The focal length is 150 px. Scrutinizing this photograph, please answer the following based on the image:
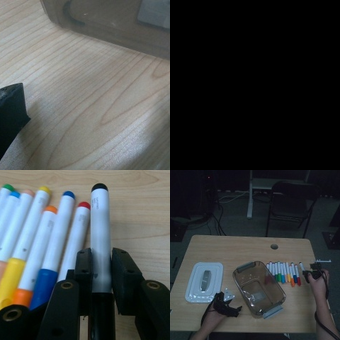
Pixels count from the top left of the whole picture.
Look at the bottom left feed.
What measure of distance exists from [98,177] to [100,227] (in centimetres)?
10.5

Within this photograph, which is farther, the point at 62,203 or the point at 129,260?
the point at 62,203

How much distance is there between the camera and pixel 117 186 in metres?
0.172

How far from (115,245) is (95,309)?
7.8cm

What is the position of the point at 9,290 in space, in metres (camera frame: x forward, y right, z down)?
(0.133, -0.065, 0.031)

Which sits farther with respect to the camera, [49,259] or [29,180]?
[29,180]

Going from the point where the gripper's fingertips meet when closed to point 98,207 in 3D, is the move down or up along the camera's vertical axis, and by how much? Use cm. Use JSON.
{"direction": "up", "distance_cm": 4.2}

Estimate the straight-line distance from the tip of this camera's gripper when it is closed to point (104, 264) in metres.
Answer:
0.018

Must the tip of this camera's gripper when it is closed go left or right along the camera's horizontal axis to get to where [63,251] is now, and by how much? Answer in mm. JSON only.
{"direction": "left", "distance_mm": 31}

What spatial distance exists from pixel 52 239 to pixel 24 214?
4.9 cm

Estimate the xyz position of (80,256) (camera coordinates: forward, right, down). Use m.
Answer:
(0.093, -0.003, 0.001)

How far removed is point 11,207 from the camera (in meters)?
0.168

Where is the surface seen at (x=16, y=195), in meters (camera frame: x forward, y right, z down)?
(0.175, -0.078, -0.067)

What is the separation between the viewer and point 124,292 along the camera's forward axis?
7.4 centimetres

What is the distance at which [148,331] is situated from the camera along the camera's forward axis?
0.204 feet

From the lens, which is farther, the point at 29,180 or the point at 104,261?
the point at 29,180

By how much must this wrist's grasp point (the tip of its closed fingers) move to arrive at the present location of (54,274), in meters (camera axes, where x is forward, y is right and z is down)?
(0.021, -0.036, 0.010)

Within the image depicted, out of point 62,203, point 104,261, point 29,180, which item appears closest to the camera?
point 104,261

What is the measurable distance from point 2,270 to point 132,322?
0.400 feet

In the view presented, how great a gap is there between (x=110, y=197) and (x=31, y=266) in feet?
0.358

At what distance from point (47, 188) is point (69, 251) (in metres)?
0.086

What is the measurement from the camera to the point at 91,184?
7.05 inches

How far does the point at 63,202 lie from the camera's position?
15.9cm

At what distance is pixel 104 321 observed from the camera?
80 mm

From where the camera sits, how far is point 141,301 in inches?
2.66

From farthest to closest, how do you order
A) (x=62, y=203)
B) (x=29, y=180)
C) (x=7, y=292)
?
(x=29, y=180), (x=62, y=203), (x=7, y=292)

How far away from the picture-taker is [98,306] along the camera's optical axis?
0.273ft
